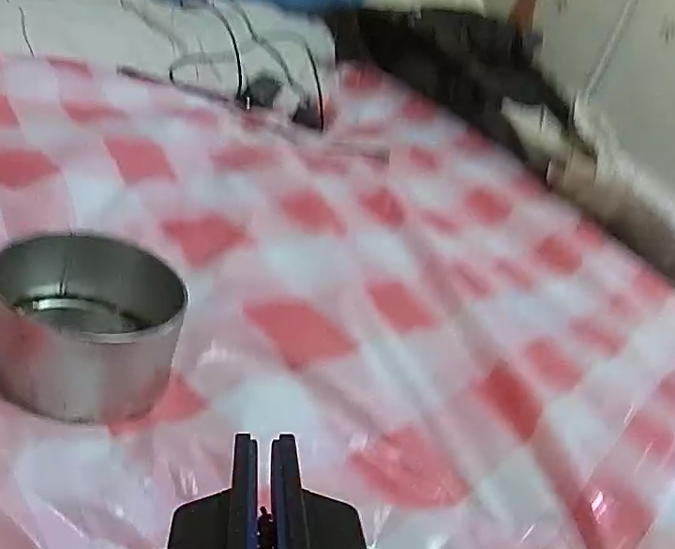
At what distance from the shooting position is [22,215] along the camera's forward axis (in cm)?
33.4

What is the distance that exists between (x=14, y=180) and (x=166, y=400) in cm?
20.9

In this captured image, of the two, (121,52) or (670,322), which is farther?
(121,52)

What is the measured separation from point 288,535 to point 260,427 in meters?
0.191

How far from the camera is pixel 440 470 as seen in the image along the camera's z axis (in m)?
0.307

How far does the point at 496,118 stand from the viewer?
0.850 metres

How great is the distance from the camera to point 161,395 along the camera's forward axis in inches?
10.79

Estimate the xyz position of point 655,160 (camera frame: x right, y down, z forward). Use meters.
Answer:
(0.905, -0.324, 1.433)

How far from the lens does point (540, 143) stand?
813 mm

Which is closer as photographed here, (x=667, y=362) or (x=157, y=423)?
(x=157, y=423)

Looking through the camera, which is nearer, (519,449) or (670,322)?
(519,449)

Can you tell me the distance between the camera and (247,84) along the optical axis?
2.613 ft

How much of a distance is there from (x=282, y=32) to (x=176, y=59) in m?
0.298

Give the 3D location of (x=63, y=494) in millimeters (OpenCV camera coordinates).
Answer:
(-102, 83, 190)

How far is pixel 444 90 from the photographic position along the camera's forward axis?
2.934 feet

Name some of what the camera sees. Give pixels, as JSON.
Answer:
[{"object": "red braided cord bracelet", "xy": [265, 545]}]

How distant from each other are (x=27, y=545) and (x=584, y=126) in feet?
3.016

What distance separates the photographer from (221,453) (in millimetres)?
247
